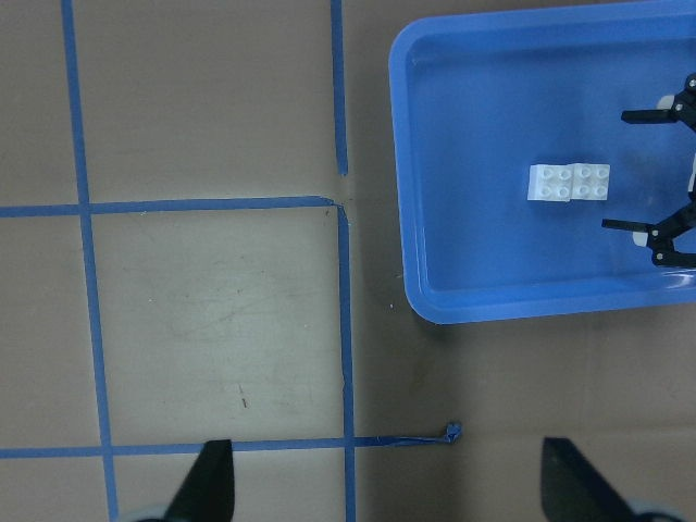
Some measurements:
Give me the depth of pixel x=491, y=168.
0.472 meters
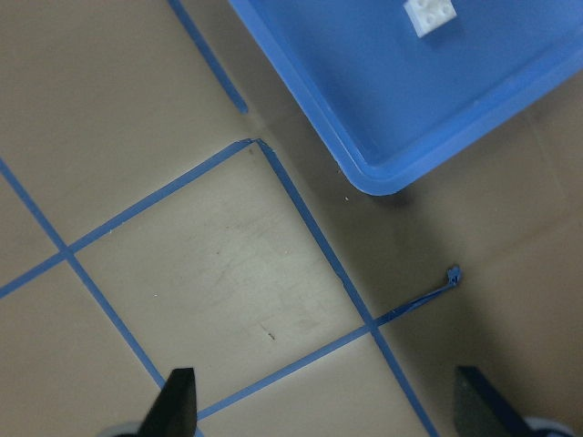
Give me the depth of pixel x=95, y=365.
0.479 meters
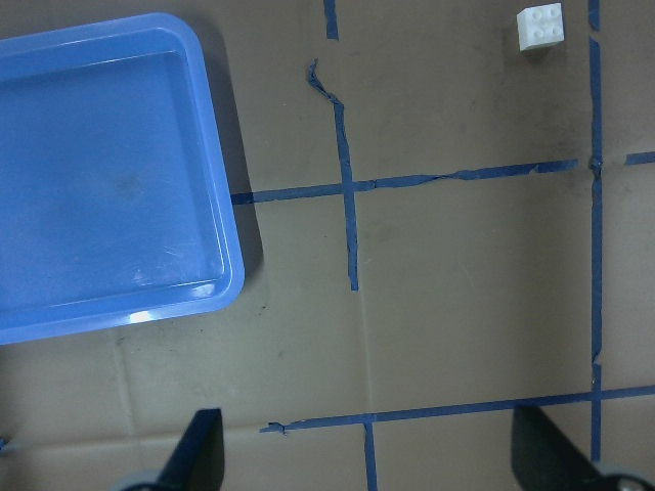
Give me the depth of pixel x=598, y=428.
0.497 meters
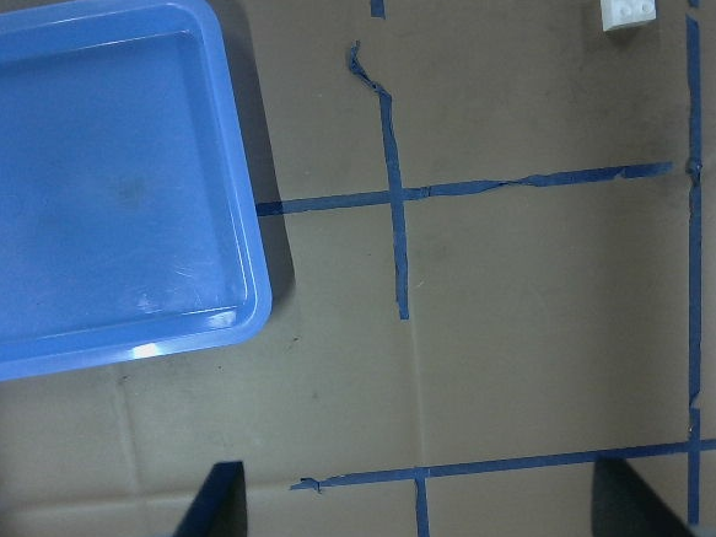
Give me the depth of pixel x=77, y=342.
0.471 meters
